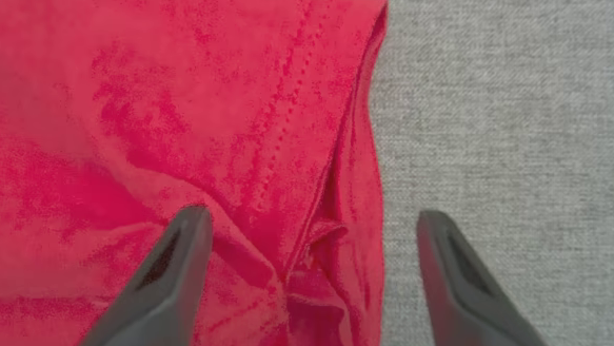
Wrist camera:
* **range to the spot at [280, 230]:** 13cm
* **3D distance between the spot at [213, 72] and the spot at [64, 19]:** 4cm
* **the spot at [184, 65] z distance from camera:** 13cm
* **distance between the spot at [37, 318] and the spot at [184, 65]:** 8cm
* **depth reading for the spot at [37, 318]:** 14cm
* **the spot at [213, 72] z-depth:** 13cm
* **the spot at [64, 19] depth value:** 13cm
